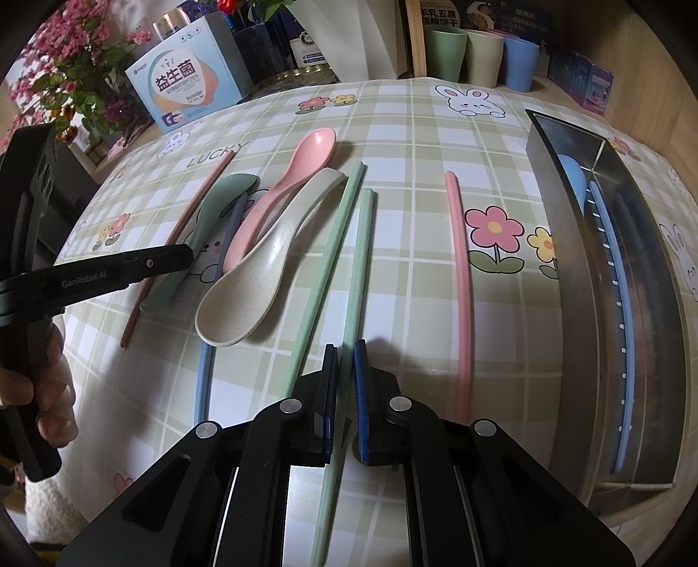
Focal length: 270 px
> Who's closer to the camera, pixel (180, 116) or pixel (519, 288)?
Pixel (519, 288).
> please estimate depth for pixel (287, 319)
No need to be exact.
About 6 inches from the camera.
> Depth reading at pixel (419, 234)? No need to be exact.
Looks like 6 inches.
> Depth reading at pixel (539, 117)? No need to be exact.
The camera is 6 inches from pixel (539, 117).
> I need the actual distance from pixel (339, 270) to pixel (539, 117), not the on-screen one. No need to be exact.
Best guess: 9 inches.
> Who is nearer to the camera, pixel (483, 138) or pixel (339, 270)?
Looks like pixel (339, 270).
